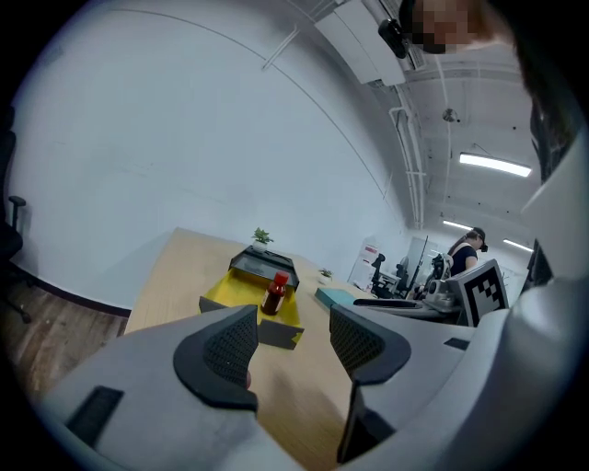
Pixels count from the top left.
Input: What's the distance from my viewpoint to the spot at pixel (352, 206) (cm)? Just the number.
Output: 173.5
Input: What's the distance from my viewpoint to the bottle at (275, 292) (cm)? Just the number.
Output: 30.4
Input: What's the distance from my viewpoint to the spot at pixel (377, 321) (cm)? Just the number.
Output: 7.2
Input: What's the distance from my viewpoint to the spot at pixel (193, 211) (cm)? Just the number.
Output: 72.7
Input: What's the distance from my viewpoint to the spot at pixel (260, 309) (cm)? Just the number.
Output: 31.1
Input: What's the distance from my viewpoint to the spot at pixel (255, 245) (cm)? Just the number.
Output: 55.3
